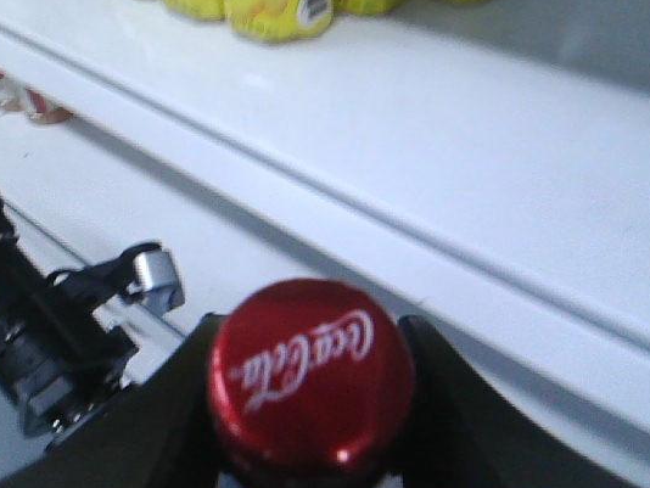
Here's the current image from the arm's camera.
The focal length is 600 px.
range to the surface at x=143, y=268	13.4 inches
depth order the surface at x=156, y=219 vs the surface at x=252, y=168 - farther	the surface at x=156, y=219
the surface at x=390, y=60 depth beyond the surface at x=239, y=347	11.1 inches
